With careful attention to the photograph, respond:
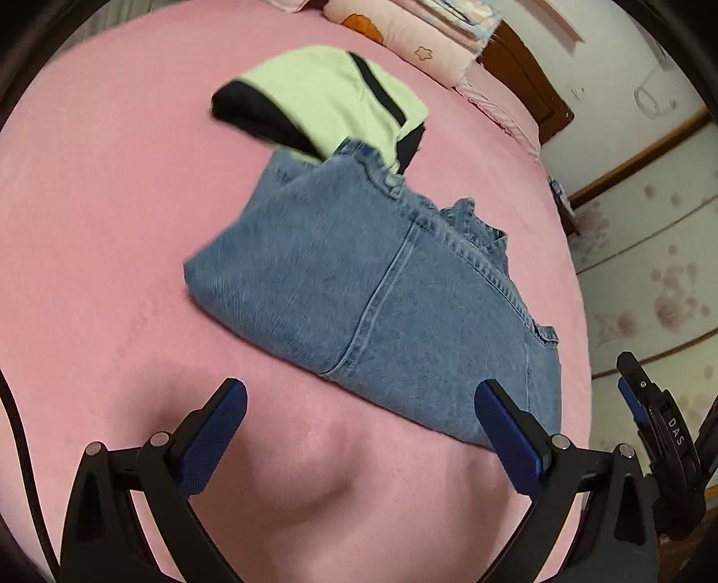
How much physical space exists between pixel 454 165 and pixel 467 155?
133 millimetres

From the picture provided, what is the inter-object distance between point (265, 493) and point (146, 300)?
0.542 feet

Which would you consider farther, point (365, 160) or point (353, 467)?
point (365, 160)

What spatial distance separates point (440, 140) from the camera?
530mm

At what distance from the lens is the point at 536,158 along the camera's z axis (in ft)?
3.603

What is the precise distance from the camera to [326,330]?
221mm

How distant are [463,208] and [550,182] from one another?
158.6cm

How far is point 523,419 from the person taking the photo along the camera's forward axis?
0.243ft

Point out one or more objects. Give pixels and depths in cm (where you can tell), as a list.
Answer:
- folded blue denim garment [359, 287]: 25.4 cm
- pink bed [112, 224]

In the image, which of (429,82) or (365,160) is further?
(429,82)

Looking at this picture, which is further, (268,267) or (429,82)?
(429,82)

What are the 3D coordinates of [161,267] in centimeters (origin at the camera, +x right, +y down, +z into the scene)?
(-15.3, -2.9, 17.7)

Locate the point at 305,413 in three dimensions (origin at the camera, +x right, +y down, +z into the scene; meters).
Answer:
(-0.038, 0.080, 0.192)

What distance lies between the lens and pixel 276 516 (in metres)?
0.152

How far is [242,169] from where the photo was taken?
24.6cm

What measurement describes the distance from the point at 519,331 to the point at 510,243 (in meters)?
0.212

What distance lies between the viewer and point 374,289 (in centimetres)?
26.0

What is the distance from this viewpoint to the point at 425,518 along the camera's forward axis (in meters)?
0.199
